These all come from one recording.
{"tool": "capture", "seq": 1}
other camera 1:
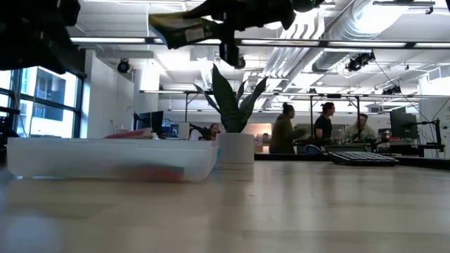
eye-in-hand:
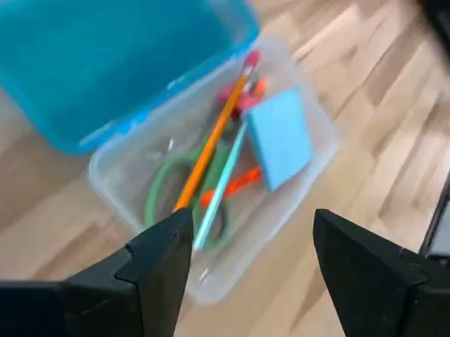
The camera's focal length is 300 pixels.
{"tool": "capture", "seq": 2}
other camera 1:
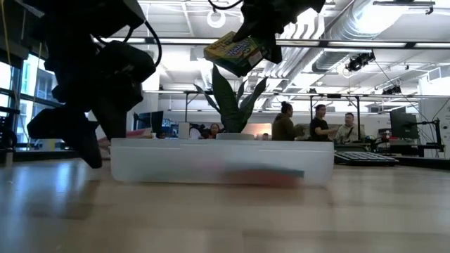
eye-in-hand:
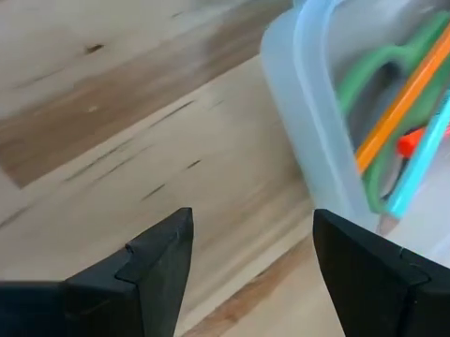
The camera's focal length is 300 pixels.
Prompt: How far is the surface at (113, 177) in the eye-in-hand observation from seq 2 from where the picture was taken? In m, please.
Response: 0.10 m

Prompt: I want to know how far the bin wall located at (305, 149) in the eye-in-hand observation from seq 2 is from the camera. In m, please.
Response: 0.12 m

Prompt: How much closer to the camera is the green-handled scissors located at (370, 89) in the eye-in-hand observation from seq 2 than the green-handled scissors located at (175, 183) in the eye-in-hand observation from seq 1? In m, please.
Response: 0.12 m

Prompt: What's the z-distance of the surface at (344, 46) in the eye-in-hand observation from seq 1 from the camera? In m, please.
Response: 0.42 m

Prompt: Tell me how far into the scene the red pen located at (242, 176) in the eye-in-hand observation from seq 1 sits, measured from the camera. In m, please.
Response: 0.29 m

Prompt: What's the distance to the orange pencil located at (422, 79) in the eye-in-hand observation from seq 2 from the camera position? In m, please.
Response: 0.14 m

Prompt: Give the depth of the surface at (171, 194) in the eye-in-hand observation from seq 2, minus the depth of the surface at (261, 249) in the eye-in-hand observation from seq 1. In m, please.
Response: -0.17 m

